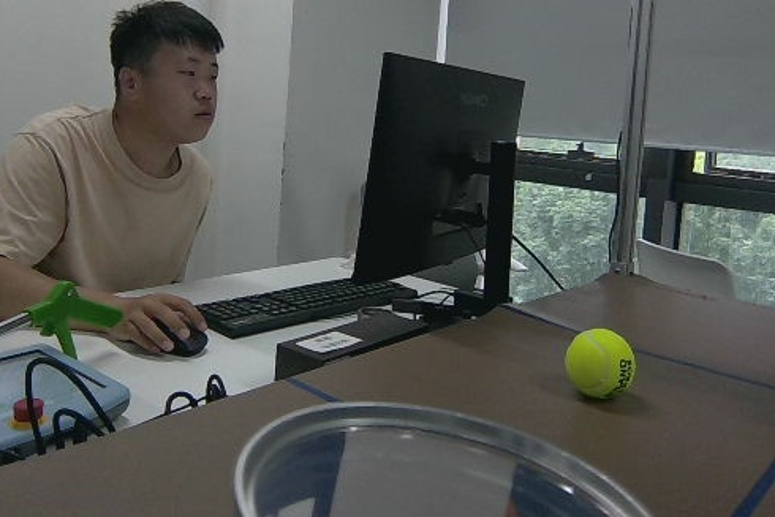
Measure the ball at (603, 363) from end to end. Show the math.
Actual span ≈ 6.7 cm
Endpoints: (565, 363), (635, 363)
Span in pixels = 635 − 565 = 70 px
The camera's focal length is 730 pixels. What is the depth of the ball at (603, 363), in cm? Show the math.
Distance from the camera = focal length × actual span / span in pixels = 730 × 6.7 / 70 = 69.9 cm
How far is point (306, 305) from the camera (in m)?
1.286
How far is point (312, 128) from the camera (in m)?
2.442
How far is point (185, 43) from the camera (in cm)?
128.9
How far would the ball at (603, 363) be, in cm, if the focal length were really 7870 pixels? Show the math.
Distance from the camera = focal length × actual span / span in pixels = 7870 × 6.7 / 70 = 753.3 cm
